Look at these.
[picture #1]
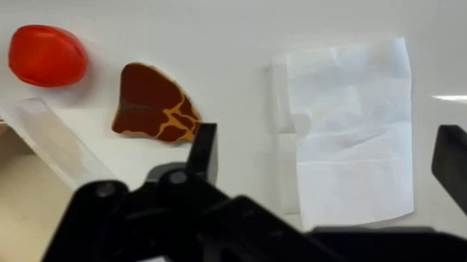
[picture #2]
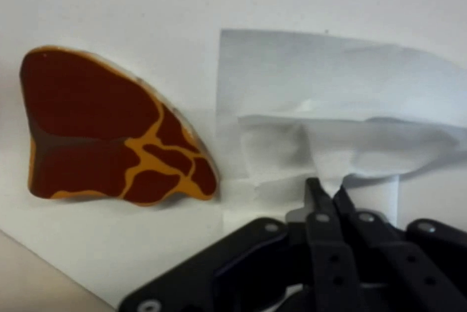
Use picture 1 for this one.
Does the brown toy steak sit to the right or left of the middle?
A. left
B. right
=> A
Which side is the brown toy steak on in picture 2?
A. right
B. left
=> B
